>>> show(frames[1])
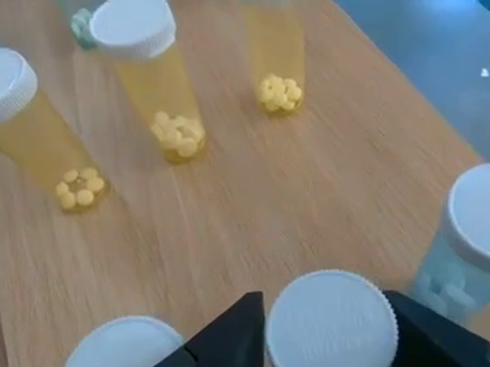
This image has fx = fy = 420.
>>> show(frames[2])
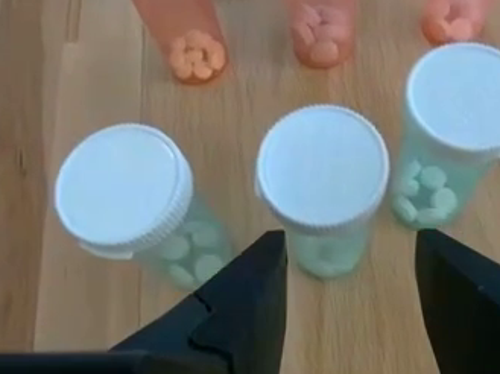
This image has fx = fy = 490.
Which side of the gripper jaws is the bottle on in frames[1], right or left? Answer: Left
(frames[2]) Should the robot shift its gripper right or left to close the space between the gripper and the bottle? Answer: Left
